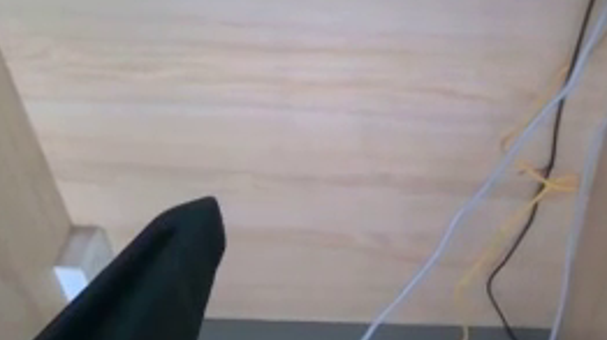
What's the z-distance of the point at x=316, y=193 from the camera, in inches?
41.6 in
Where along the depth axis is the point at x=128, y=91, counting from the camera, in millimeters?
1004 mm
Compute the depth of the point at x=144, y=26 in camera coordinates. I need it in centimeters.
94.4 cm
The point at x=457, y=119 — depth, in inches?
37.1 in
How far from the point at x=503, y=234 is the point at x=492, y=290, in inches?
4.4 in
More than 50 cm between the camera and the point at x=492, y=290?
yep
